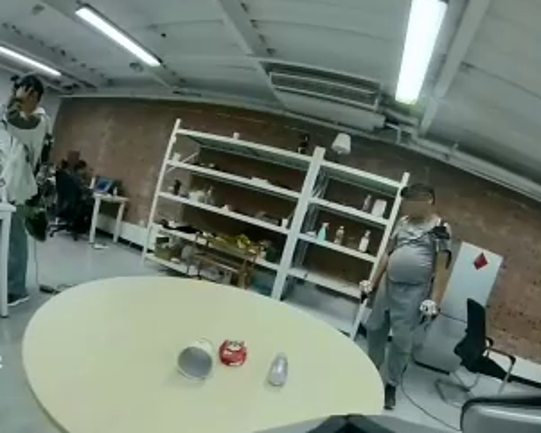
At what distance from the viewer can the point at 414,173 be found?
10.571ft

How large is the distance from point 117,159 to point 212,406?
5409 millimetres

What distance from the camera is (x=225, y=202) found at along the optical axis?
396.9cm

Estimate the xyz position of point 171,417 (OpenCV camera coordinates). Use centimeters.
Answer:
(-18.9, 32.6, 38.4)

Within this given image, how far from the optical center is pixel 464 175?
3.00 meters

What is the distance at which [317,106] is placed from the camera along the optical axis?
10.725ft

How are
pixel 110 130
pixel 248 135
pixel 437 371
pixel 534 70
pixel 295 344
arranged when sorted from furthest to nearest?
pixel 110 130, pixel 248 135, pixel 437 371, pixel 534 70, pixel 295 344

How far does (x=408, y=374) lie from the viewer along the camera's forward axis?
2220mm

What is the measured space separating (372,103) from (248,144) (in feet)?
4.80

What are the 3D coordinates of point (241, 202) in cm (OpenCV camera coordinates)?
(-39.6, -20.1, 388.4)

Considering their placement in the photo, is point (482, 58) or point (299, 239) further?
point (299, 239)

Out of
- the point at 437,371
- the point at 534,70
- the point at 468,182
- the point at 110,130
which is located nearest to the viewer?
the point at 534,70

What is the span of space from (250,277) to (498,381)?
346.8 cm

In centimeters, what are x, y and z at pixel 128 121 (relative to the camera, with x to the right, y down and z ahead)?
(-260.1, -178.6, 499.4)

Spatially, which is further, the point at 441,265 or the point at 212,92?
the point at 212,92

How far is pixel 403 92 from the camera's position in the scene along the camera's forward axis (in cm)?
211.1

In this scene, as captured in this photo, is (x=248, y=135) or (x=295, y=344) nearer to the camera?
(x=295, y=344)

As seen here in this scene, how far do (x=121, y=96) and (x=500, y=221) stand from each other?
655.2cm

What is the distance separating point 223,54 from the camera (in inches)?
132.11

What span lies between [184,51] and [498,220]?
4.68 m

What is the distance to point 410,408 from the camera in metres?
1.61

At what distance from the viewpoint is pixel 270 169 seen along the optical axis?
3840 millimetres

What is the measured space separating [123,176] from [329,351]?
16.510ft
